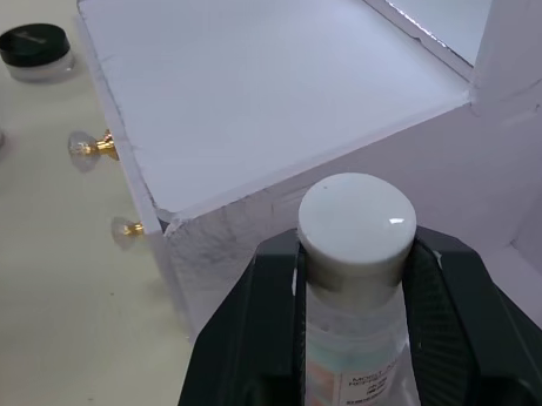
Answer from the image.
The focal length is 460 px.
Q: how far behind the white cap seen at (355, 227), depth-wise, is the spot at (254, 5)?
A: Approximately 13.8 centimeters
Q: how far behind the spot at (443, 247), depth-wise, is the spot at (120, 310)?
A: Approximately 16.6 centimeters
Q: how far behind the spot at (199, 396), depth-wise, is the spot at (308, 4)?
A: Approximately 16.4 centimeters
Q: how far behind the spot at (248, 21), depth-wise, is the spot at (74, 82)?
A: Approximately 18.0 centimeters
